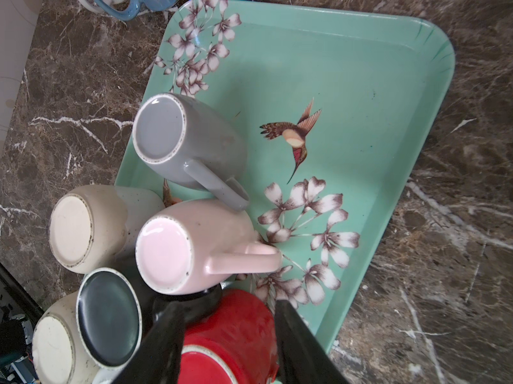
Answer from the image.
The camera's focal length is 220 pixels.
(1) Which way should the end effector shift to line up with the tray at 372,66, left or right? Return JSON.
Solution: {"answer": "right"}
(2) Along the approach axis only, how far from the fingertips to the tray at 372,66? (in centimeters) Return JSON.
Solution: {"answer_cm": 17.1}
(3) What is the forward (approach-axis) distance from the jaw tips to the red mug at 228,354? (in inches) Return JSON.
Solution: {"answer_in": 1.1}
